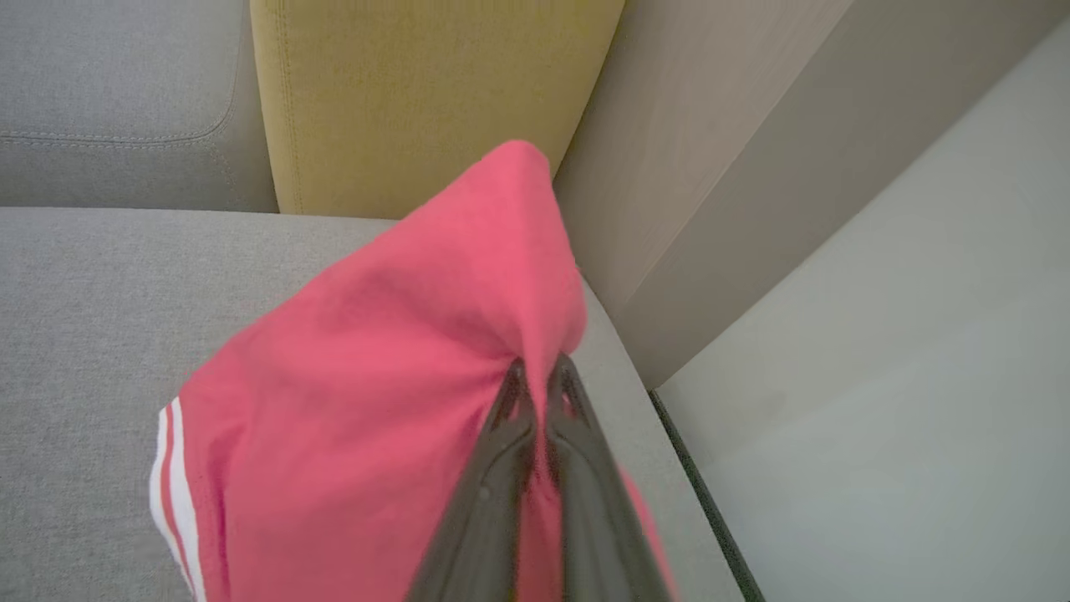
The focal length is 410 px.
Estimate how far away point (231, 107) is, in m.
0.44
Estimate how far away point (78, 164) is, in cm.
35.1
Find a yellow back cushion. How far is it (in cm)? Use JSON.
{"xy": [418, 101], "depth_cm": 35.6}
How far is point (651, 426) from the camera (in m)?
0.34
